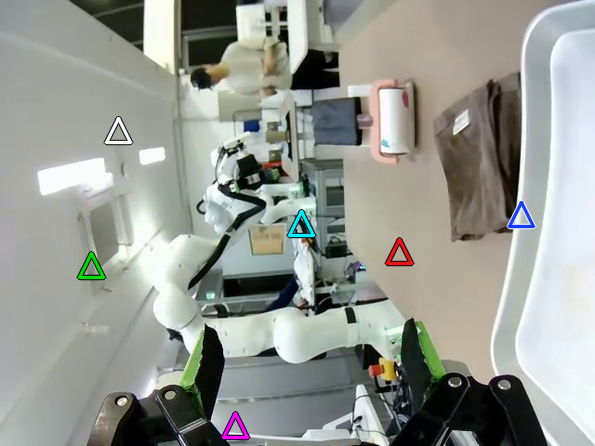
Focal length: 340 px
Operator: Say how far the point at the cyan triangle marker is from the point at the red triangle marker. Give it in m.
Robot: The point at the cyan triangle marker and the point at the red triangle marker sit about 2.01 m from each other.
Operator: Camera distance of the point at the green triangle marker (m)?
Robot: By my estimate, the point at the green triangle marker is 2.48 m from the camera.
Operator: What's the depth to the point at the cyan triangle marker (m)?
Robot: The camera's distance to the point at the cyan triangle marker comes out to 2.64 m.
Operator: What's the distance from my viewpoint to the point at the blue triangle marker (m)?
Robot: The range from the camera to the point at the blue triangle marker is 0.26 m.
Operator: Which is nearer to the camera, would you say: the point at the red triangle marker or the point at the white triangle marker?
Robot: Of the point at the red triangle marker and the point at the white triangle marker, nearest the camera position is the point at the red triangle marker.
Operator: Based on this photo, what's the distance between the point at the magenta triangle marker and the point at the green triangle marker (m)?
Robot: The direct distance between the point at the magenta triangle marker and the point at the green triangle marker works out to 2.16 m.
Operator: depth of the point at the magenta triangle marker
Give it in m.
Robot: The point at the magenta triangle marker appears at a camera distance of 3.15 m.
